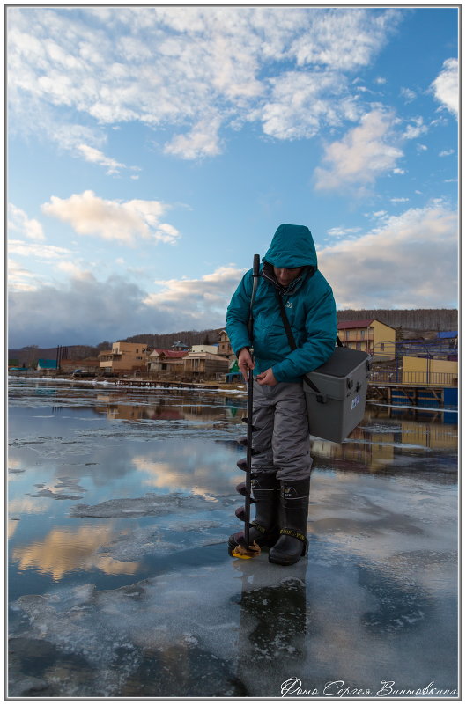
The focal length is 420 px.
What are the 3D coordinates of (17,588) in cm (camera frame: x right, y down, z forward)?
(-91, 100, 180)

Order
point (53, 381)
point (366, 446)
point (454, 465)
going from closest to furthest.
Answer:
point (454, 465)
point (366, 446)
point (53, 381)

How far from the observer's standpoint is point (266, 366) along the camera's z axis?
2.69m

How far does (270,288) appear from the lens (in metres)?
2.64

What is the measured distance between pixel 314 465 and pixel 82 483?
252cm

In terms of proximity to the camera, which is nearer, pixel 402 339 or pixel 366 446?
pixel 366 446

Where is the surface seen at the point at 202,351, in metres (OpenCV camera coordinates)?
(-4.52, -0.13, 62.22)

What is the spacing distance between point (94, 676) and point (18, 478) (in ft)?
9.29

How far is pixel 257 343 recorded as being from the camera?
105 inches

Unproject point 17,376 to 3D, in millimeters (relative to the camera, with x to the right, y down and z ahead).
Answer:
(-29515, 3253, 58000)

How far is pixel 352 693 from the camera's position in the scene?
4.16 ft

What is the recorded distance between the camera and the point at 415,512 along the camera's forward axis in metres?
3.09

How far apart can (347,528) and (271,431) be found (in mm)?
801

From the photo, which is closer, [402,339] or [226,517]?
[226,517]

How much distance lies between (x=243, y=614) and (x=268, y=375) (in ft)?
3.94

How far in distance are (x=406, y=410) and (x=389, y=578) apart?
16.3m

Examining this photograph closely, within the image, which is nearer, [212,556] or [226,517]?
[212,556]

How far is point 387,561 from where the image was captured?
2.21 meters

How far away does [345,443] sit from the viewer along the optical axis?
6.81m

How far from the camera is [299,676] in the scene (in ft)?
4.26

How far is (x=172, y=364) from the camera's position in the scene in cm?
7006

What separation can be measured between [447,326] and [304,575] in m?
77.0

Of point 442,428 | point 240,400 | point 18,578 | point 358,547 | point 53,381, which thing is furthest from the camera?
point 53,381
